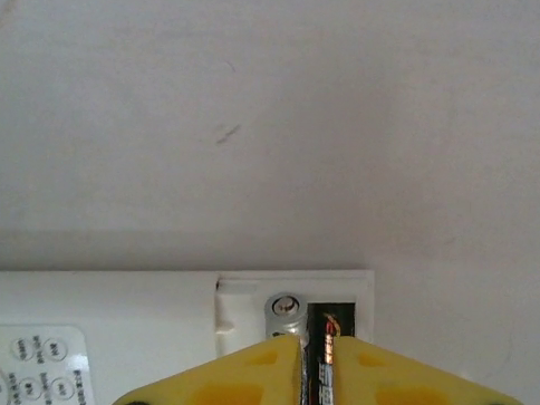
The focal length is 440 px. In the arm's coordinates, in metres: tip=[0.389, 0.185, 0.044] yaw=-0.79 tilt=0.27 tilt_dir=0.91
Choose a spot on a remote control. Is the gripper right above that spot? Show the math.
Remote control: pixel (124, 306)
Spot straight below the gripper: (319, 327)
Gap right in the image: about -0.047 m
Gap up in the image: about 0.005 m
Image right, in the arm's axes = (cos(yaw), sin(yaw)) = (cos(-0.79), sin(-0.79)) = (0.704, -0.710)
Image up, in the arm's axes = (-sin(yaw), cos(yaw)) = (0.710, 0.704)
Move = gap right * image right + gap up * image up = -0.047 * (0.704, -0.710) + 0.005 * (0.710, 0.704) = (-0.030, 0.037) m
Target = tip + move = (0.389, 0.185) + (-0.030, 0.037) = (0.359, 0.222) m
Distance to move = sqrt((-0.030)^2 + 0.037^2) = 0.048 m
Lined up (within 0.02 m)? 0.048 >= 0.02, so no
